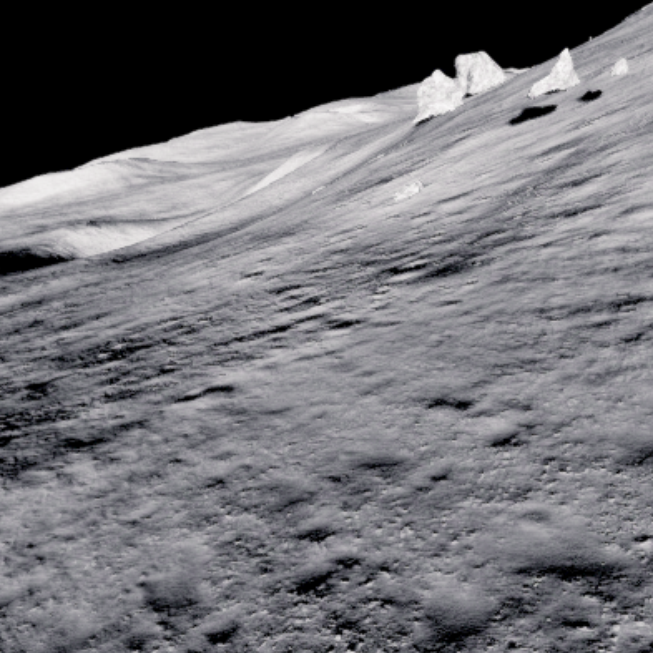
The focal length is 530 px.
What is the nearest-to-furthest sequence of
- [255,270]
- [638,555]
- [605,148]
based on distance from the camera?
[638,555] < [605,148] < [255,270]

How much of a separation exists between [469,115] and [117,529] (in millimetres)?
53098

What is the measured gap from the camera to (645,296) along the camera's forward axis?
12.3 meters

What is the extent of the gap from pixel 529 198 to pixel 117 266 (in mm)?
55539

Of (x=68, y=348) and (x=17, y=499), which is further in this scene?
(x=68, y=348)

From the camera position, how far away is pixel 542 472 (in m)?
8.00

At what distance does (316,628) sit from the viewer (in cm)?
656

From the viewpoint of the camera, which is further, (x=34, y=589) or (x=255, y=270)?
(x=255, y=270)

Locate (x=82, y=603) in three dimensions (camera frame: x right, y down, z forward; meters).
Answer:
(-3.96, 4.53, 8.49)

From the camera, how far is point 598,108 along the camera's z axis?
3210 cm

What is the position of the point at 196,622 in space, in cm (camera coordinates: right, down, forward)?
(-183, 422, 733)

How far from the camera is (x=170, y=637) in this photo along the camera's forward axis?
7224mm

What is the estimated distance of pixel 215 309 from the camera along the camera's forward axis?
84.3ft

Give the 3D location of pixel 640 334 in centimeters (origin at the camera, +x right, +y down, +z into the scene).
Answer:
(658, 21, 1088)

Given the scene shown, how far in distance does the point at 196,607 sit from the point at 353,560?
2.41 m

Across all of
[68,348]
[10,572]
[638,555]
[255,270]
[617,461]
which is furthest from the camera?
[255,270]

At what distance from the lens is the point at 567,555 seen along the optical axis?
639cm

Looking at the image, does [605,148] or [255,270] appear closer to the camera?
[605,148]

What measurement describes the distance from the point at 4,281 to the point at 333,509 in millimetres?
86029

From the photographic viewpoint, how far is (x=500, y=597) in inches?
241

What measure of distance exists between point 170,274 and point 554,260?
31025 millimetres

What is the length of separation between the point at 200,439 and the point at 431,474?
21.1ft

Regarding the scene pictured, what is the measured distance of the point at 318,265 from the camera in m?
26.9
